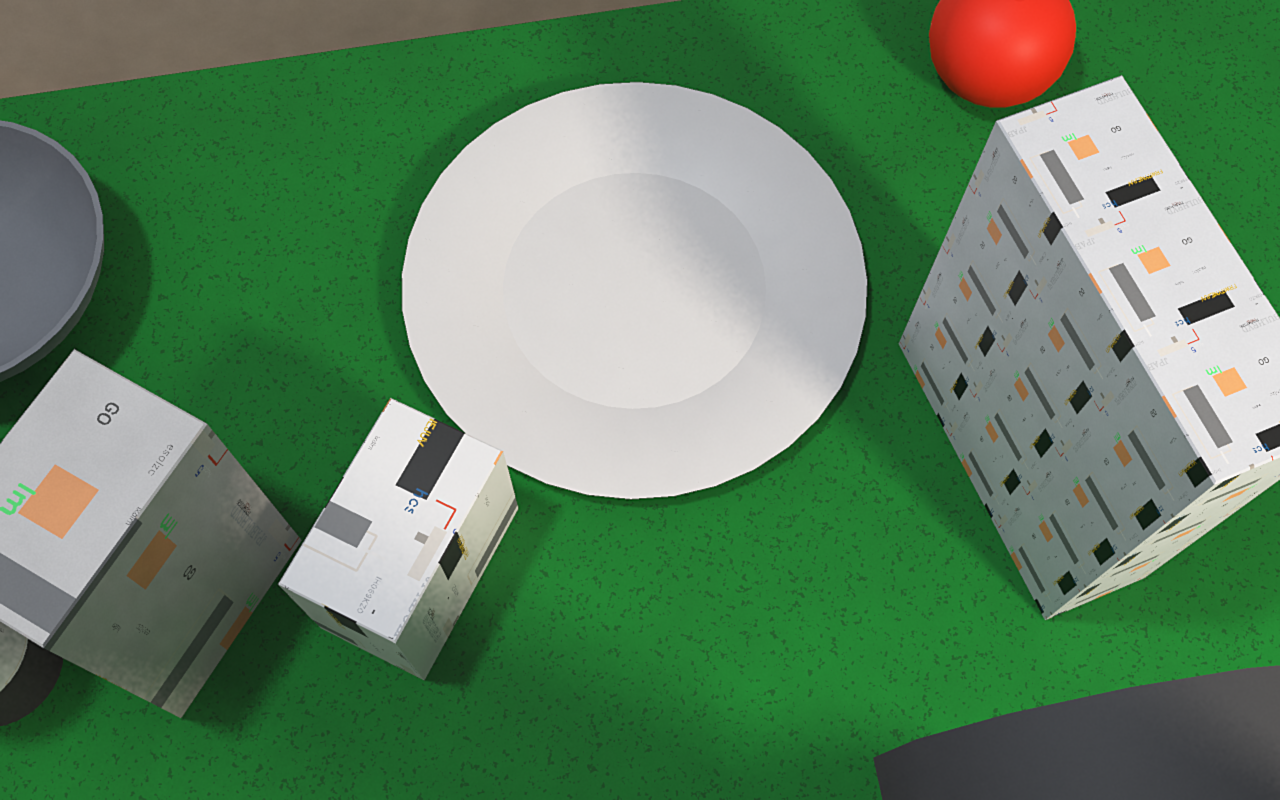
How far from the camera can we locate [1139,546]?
0.520 metres

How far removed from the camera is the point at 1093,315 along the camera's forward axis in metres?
0.485

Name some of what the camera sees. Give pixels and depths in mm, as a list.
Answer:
- plate (634,290): 693 mm

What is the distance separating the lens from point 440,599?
0.585 meters

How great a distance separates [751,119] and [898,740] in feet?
1.072

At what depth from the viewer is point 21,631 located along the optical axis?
473 mm

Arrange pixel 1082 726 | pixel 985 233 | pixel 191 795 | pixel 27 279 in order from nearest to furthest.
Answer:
pixel 1082 726 → pixel 985 233 → pixel 191 795 → pixel 27 279

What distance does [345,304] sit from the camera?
694mm

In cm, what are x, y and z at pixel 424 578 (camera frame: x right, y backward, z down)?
(-8.8, -55.5, 7.3)

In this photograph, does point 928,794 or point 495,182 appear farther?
point 495,182

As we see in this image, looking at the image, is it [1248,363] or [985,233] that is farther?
[985,233]

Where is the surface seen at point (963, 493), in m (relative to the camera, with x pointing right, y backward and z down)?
(0.157, -0.657, 0.045)

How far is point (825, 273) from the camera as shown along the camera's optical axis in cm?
68.9

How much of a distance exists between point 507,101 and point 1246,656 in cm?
46.6

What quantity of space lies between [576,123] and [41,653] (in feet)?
1.209

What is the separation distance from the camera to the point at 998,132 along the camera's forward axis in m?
0.503

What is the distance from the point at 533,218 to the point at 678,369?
4.49 inches

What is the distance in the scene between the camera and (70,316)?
636 mm
